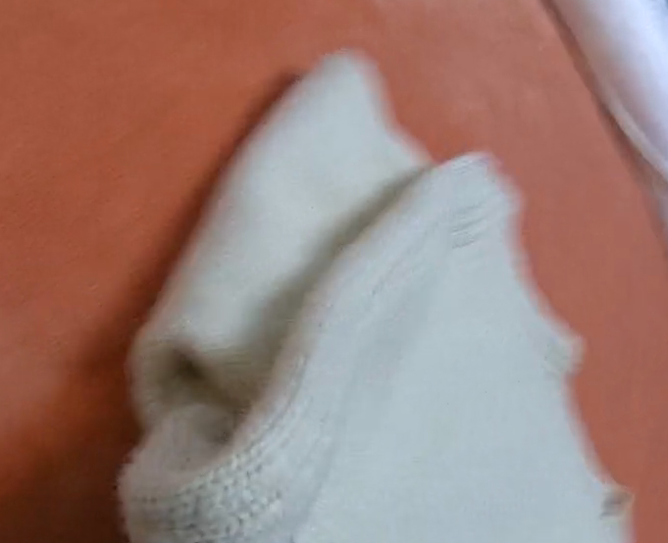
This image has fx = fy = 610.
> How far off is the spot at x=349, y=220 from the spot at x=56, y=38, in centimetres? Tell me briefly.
Close to 11.4 cm.
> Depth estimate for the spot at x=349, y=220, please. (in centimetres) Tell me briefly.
21.2 cm.
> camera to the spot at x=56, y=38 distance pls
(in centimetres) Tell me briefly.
15.7 cm or so.
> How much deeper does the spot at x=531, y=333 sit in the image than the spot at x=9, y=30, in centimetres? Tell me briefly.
Roughly 17.4 cm.
